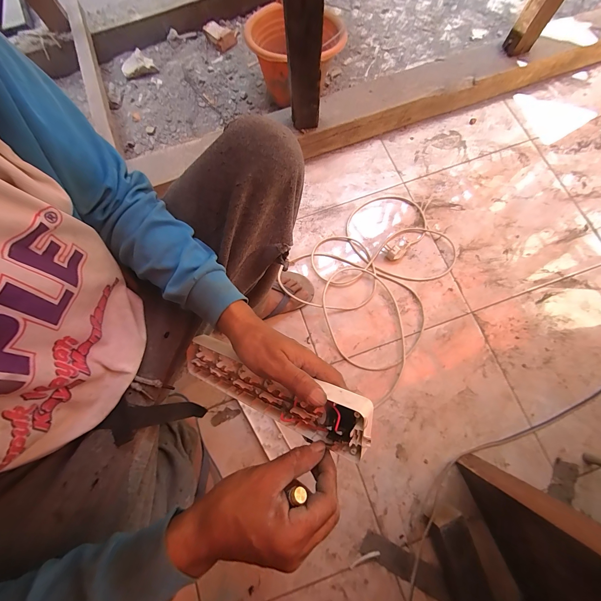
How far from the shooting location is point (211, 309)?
12.07 inches

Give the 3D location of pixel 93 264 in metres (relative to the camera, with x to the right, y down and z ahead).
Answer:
(-0.224, -0.039, 0.298)

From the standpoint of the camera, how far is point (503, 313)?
2.279 ft

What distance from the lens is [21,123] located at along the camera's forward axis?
0.678ft

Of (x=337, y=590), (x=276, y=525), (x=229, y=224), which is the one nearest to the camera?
(x=276, y=525)

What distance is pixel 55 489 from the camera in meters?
0.308

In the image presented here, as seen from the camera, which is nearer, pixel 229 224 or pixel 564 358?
pixel 229 224

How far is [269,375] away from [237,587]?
0.611 meters

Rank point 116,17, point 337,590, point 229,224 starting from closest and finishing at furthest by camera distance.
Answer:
point 229,224, point 337,590, point 116,17

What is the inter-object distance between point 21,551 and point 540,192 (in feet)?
3.990

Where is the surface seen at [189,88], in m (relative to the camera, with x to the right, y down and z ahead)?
(-0.361, -0.691, 0.900)

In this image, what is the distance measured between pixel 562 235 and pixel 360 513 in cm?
87.1

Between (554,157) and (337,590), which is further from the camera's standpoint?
(554,157)

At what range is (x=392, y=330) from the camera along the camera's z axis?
0.693 m

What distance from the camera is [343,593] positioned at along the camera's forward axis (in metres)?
0.571

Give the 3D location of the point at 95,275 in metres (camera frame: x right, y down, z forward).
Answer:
(-0.223, -0.027, 0.300)

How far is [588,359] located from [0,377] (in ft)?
3.371

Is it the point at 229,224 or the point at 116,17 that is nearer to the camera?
the point at 229,224

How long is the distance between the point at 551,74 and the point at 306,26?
2.737 feet

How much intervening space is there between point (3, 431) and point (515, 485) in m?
0.682

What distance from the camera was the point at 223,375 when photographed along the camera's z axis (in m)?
0.362

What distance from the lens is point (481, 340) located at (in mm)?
683

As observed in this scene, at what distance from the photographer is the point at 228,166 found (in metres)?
0.315
